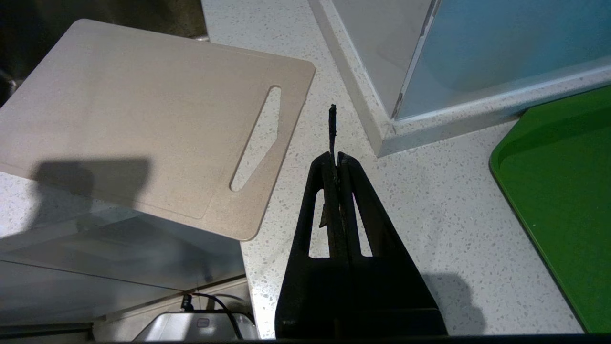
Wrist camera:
Input: Is the surface at column 75, row 254 nearer the camera than the surface at column 186, row 129, or is it the reverse?
Output: The surface at column 186, row 129 is closer to the camera.
Input: Estimate the distance between the camera and the surface at column 267, row 291. Round it.
Output: Roughly 0.29 m from the viewpoint.
Input: In terms of distance from the camera, does the surface at column 405, row 159 exceed the surface at column 118, row 39? (yes/no)
Output: no
